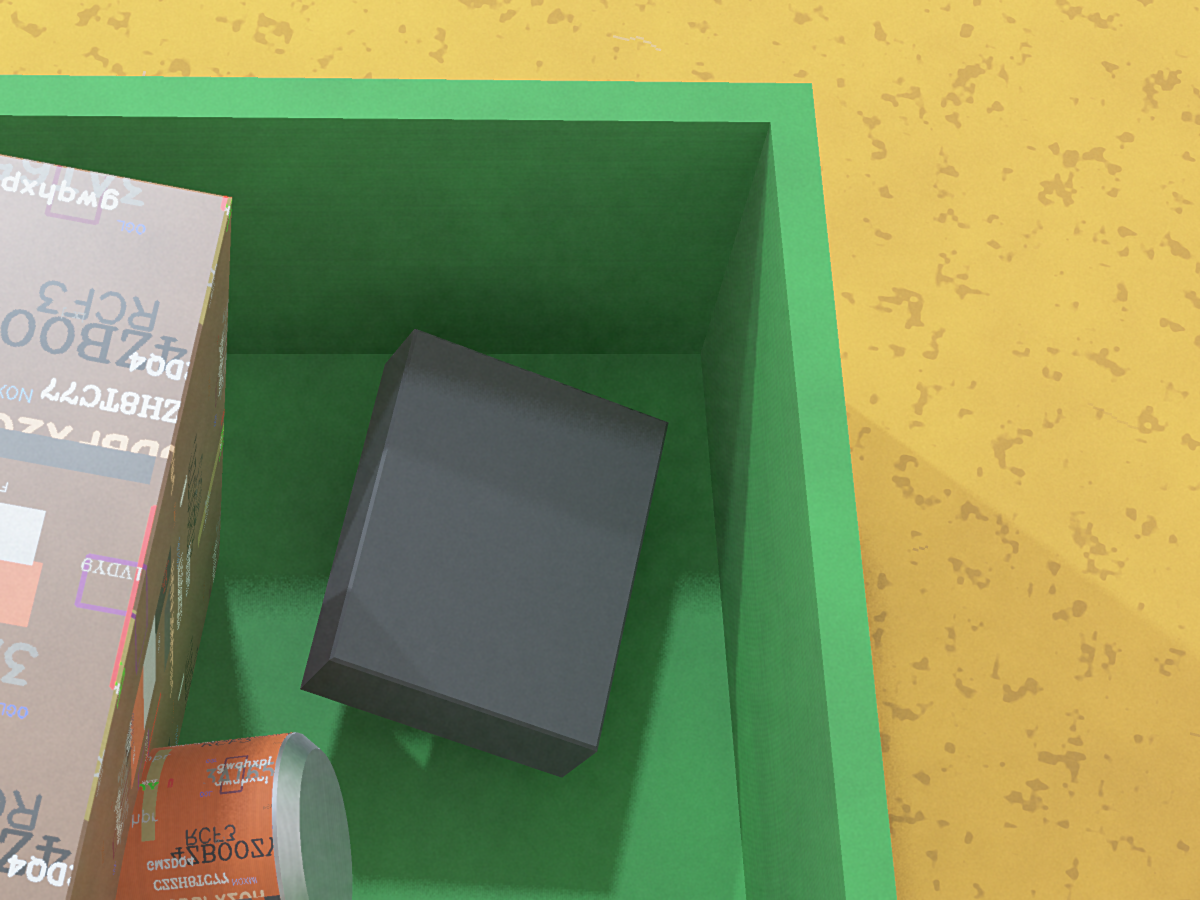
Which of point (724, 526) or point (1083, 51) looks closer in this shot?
point (724, 526)

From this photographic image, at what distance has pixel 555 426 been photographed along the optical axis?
32.91 inches

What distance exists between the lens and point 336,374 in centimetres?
88.8

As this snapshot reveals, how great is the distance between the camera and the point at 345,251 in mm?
842

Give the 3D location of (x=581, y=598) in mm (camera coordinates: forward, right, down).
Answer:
(822, -4, 36)

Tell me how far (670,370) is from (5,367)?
0.26m

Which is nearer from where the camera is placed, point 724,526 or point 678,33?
point 724,526

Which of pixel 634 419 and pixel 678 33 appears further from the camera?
pixel 678 33

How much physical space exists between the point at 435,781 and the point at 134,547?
0.640 feet

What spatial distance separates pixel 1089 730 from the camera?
87.1cm

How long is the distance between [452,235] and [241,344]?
7.7 centimetres

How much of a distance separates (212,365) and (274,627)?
5.45 inches

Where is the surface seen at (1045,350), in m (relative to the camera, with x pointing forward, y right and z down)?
(0.920, 0.121, -0.027)

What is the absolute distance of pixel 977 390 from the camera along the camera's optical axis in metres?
0.91

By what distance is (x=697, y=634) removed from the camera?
2.843ft

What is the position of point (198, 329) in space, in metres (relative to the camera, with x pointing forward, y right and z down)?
(0.687, -0.082, -0.024)

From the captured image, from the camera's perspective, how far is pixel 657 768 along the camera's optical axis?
33.42 inches

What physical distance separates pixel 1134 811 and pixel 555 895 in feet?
0.50

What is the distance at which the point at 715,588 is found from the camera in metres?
0.87

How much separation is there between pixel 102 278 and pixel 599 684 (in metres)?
0.19

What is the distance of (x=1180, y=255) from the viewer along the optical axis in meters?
0.94
